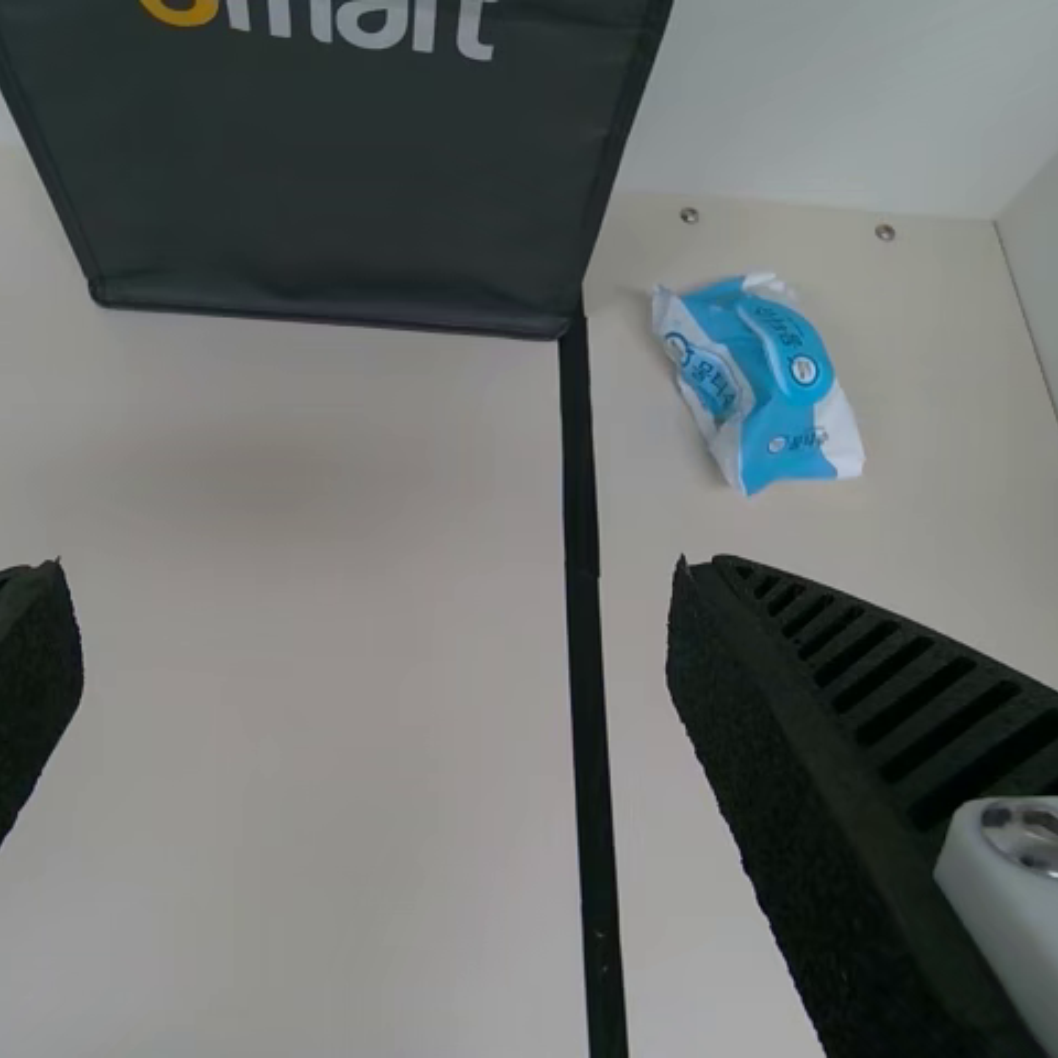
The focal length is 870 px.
Seen from the camera, which direction should I sweep my arm to get from the blue-white packet at pixel column 759, row 386 over to the black strip at pixel column 578, row 446: left or right?
A. left
B. right
Answer:
A. left
Which way would a fan aimed from the black strip at pixel column 578, row 446 at the blue-white packet at pixel column 759, row 386 push the air, left or right as seen by the camera?
A. left
B. right
Answer:
B. right
